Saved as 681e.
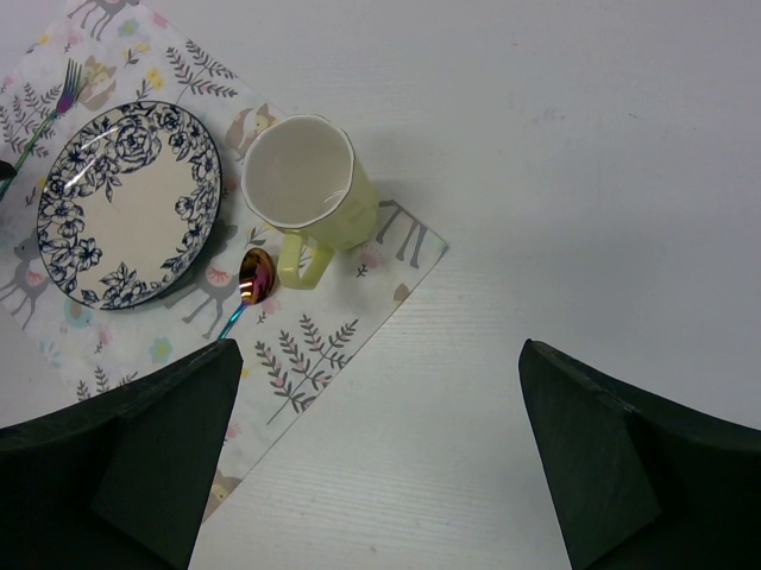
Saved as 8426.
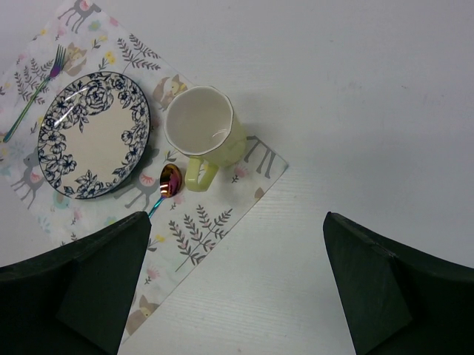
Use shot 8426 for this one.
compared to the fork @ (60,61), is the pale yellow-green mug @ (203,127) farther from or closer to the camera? closer
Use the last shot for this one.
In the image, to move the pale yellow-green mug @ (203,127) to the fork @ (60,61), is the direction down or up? up
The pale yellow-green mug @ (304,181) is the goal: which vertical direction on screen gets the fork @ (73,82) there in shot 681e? down
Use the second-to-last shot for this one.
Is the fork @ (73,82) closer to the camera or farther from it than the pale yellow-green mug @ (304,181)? farther
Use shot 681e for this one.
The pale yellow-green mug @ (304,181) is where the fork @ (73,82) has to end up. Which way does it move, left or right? right
